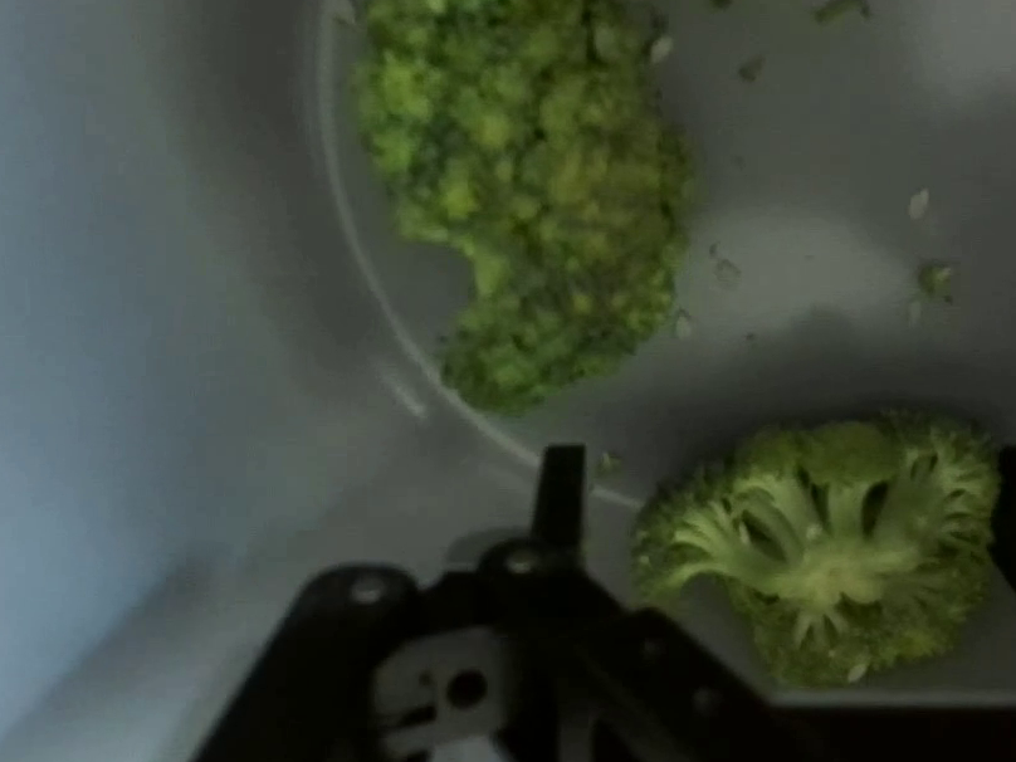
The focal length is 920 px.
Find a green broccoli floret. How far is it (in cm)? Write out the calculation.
Position in the image: (835, 550)
Endpoints: (635, 578), (991, 532)
Apparent size = sqrt((991 - 635)^2 + (578 - 532)^2) = 359 px
Physical size: about 6.6 cm
Depth = focal length * physical size / apparent size = 920 * 6.6 / 359 = 16.9 cm
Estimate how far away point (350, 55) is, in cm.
14.8
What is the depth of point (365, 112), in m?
0.11
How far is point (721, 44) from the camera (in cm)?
14.7
